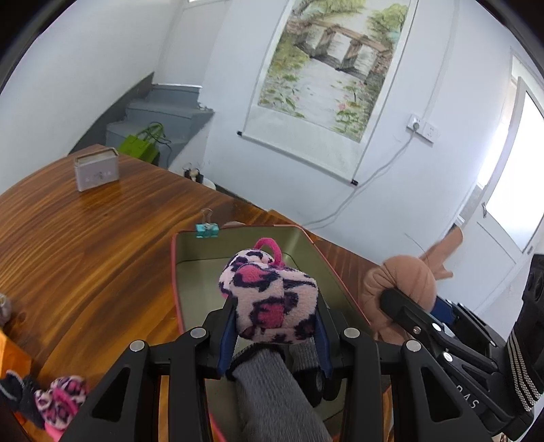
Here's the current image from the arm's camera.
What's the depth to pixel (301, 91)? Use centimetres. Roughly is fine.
95 centimetres
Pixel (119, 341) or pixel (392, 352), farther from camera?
pixel (119, 341)
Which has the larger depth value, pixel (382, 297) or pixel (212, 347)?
pixel (382, 297)
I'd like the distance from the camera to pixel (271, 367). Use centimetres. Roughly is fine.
14 centimetres
